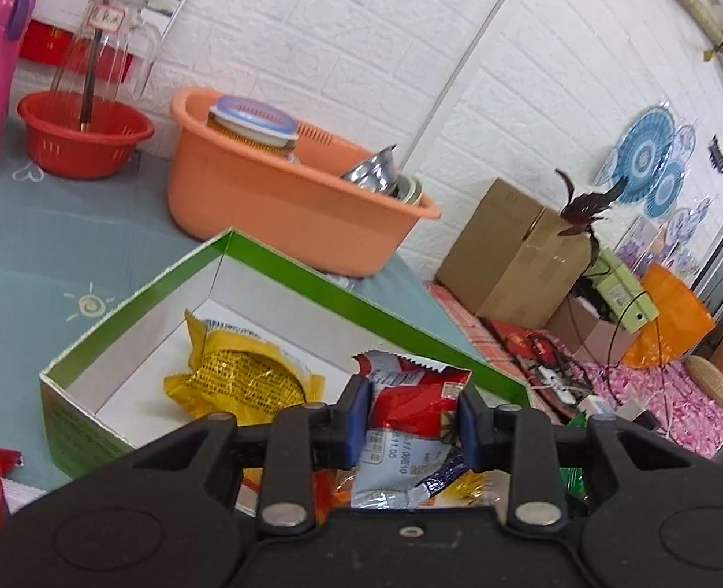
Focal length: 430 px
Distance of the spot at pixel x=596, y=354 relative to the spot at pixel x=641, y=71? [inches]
28.0

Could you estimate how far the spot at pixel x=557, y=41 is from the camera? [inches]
26.3

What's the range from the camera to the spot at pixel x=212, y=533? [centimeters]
5.5

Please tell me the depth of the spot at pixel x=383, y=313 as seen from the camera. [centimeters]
33.4

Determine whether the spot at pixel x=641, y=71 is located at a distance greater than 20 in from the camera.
yes

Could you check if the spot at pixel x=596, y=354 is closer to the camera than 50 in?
yes

